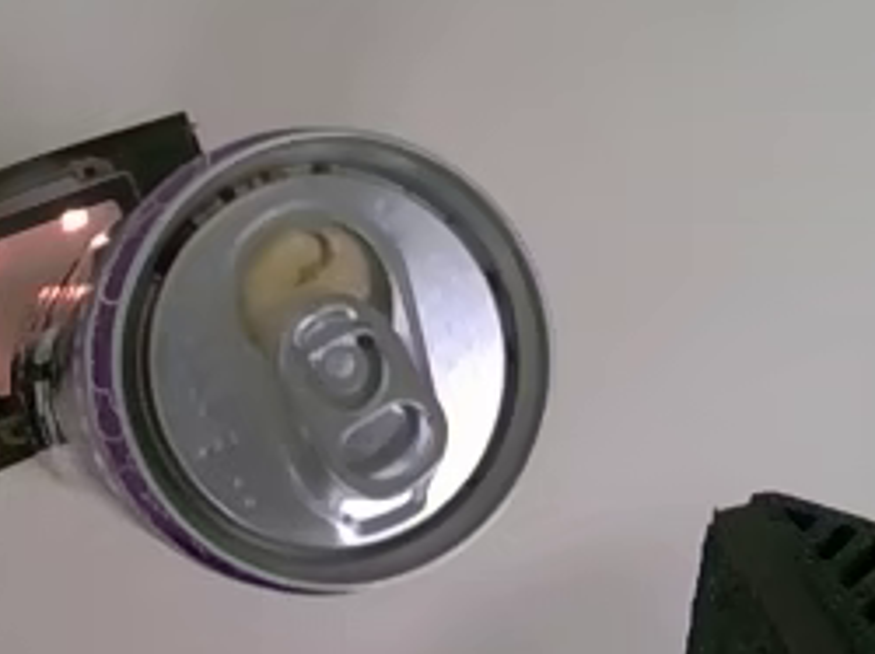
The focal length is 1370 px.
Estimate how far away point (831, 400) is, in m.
0.36
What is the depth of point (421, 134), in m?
0.32
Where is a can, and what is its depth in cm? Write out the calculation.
Pixel: (295, 358)
Edges: (148, 525), (479, 193)
Apparent span = sqrt((479 - 148)**2 + (525 - 193)**2) = 469 px
Actual span ~ 5.6 cm
Distance from the camera = focal length * actual span / apparent span = 1370 * 5.6 / 469 = 16.4 cm
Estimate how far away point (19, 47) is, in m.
0.30
